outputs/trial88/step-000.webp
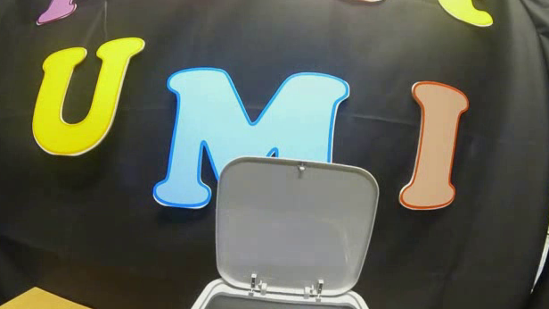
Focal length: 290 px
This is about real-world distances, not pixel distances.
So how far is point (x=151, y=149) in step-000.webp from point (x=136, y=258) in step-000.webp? about 25.4 centimeters
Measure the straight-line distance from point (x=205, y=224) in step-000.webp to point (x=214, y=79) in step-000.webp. about 30.3 centimeters
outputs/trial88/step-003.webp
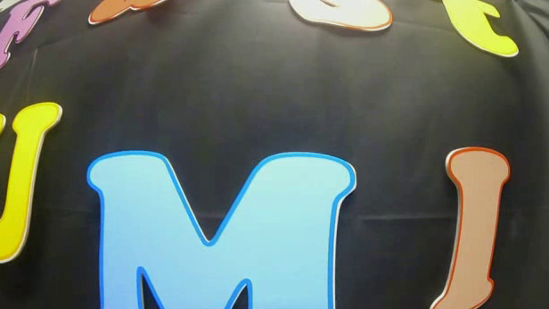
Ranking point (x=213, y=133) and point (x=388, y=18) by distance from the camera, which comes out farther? point (x=388, y=18)
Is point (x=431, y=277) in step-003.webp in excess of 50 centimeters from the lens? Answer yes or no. no
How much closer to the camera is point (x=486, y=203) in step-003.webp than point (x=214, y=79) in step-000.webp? 19.0 centimeters
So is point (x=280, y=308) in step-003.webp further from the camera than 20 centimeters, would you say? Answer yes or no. yes
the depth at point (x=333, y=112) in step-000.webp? about 49.7 centimeters
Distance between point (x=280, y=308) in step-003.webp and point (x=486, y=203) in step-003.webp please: about 32.8 centimeters
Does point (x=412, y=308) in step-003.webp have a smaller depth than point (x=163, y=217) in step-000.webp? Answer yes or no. yes
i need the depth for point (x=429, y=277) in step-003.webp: about 29.5 centimeters
